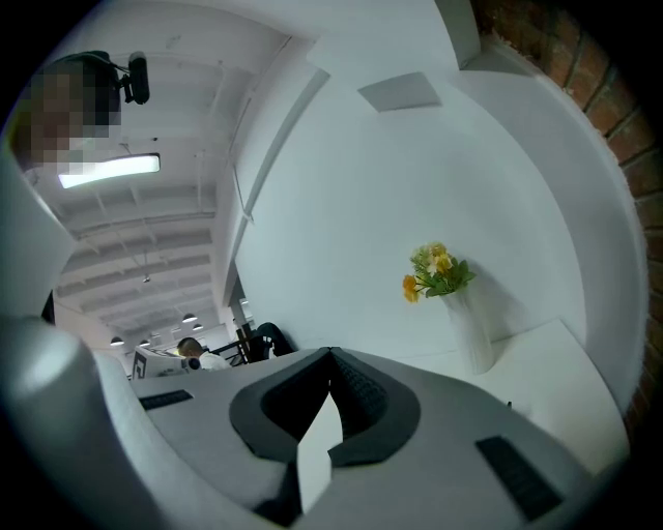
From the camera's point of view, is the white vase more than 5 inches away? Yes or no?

yes

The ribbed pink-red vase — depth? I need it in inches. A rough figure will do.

The camera can't see the ribbed pink-red vase from here.

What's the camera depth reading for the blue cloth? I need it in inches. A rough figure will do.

The camera can't see the blue cloth from here.

